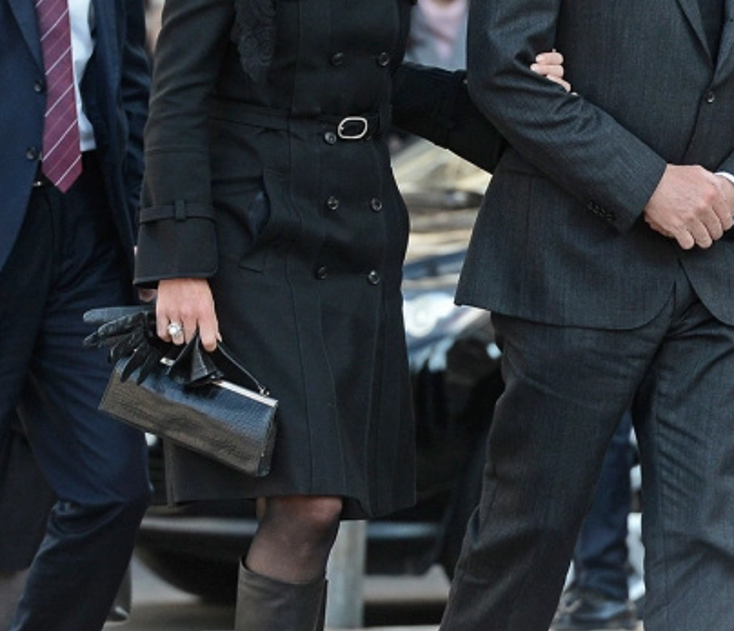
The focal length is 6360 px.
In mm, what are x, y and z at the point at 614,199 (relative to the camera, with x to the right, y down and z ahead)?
(432, -203, 11088)

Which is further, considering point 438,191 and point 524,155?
point 438,191

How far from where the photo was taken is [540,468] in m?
11.3

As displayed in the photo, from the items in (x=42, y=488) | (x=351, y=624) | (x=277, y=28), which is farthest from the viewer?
(x=351, y=624)

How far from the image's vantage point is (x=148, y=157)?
11.0 metres

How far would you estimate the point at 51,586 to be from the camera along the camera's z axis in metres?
12.4

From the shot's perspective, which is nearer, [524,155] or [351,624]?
[524,155]

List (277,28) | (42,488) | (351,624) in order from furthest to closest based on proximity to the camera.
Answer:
1. (351,624)
2. (42,488)
3. (277,28)

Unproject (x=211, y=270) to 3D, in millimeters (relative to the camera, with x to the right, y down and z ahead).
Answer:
(-267, -78, 10941)

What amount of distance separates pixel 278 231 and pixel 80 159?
152 centimetres

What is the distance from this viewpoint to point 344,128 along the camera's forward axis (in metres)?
11.3

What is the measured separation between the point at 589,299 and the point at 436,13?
1358 cm

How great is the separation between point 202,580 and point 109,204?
793 cm

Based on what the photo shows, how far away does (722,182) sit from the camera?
36.8 feet

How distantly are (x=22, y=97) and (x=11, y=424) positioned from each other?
0.73 m

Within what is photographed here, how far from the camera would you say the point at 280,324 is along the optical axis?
11097 mm

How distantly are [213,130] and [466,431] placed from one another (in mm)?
7589

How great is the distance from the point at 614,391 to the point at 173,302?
839mm

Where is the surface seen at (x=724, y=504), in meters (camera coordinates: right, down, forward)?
(0.63, 0.33, 11.21)

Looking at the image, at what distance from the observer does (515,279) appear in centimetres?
1142

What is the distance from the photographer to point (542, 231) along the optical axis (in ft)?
37.4

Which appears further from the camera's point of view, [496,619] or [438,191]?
[438,191]

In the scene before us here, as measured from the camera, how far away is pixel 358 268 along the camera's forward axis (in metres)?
11.3
